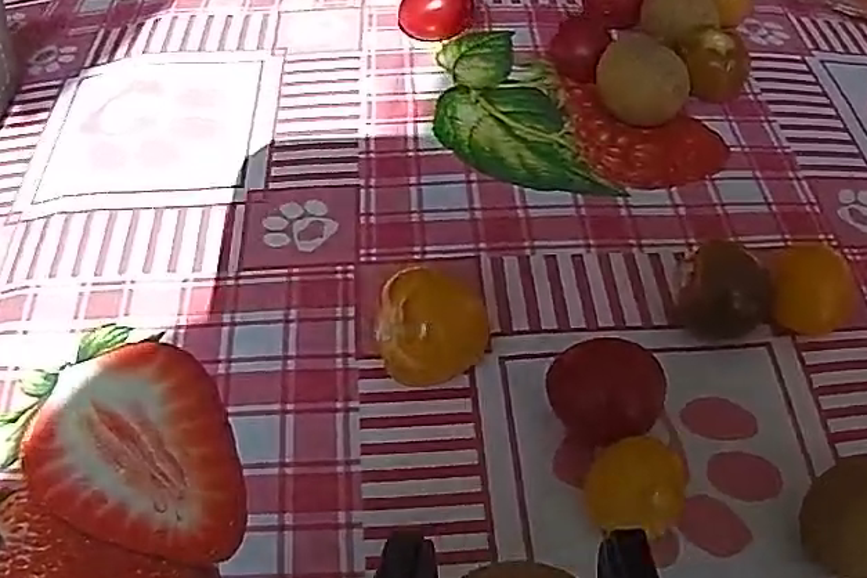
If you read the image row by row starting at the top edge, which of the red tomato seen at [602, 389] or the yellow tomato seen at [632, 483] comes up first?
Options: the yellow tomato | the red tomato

the red tomato

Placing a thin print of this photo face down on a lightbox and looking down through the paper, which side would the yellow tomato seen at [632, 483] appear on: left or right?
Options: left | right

left

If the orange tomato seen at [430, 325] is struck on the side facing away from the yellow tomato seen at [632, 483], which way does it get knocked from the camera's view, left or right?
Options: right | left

right

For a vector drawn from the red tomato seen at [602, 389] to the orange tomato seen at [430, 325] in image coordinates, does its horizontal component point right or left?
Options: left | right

left

